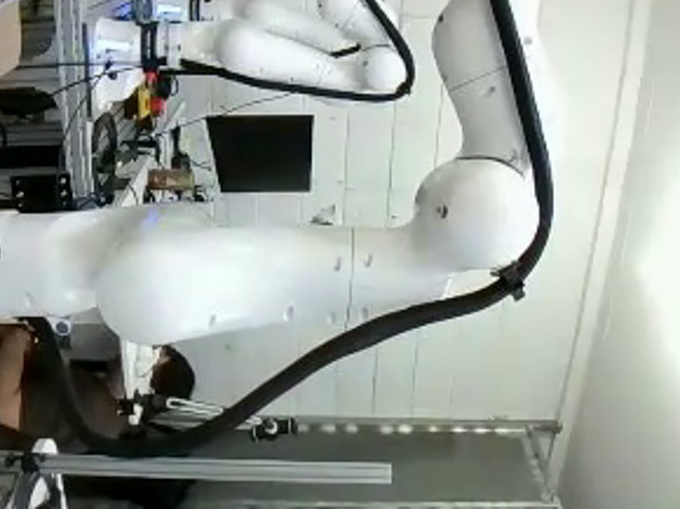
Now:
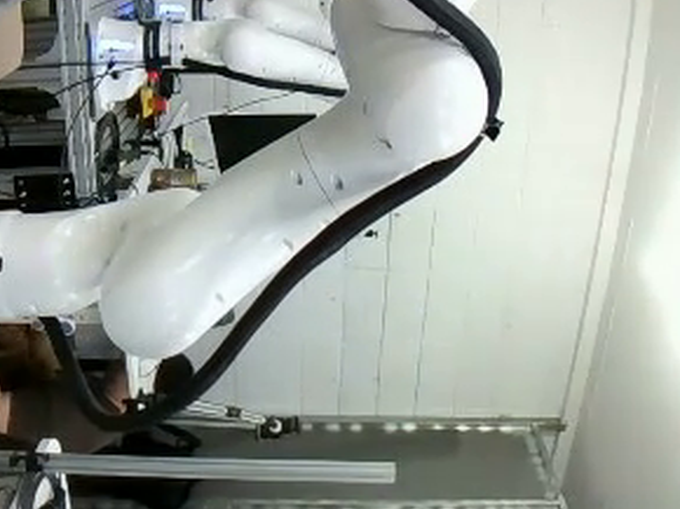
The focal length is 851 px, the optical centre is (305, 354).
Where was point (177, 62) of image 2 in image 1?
[174, 62]
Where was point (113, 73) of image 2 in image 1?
[111, 74]
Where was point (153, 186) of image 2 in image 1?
[150, 187]
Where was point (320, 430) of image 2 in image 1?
[316, 431]
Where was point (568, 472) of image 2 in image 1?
[564, 474]
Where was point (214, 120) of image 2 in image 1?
[212, 122]
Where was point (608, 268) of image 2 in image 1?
[605, 270]
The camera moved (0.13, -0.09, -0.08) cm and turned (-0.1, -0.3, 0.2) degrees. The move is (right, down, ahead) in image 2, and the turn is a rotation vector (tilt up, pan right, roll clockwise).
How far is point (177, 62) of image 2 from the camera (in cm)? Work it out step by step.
Same point in image 1: (174, 62)
Lens distortion: too large to triangulate
Depth: about 193.6 cm
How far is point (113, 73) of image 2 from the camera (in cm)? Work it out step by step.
Same point in image 1: (111, 74)
Lens distortion: too large to triangulate
Depth: about 186.0 cm
